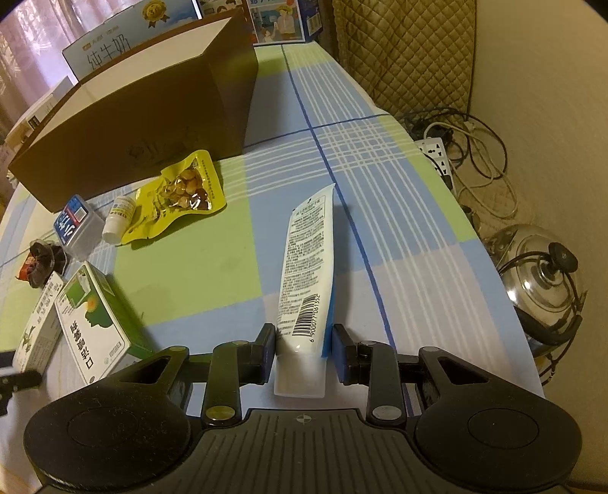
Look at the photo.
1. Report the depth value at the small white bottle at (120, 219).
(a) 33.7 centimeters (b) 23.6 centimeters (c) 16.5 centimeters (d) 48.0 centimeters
b
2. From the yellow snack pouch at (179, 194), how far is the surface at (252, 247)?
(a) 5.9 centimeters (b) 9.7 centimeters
b
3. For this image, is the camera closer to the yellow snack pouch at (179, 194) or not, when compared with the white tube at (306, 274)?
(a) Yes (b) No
b
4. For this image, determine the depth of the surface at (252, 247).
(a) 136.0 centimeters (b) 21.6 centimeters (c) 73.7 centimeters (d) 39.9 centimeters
b
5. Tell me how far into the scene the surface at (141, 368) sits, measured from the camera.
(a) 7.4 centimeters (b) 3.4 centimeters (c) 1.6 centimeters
a
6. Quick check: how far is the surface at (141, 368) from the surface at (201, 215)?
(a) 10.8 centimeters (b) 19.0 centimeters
b
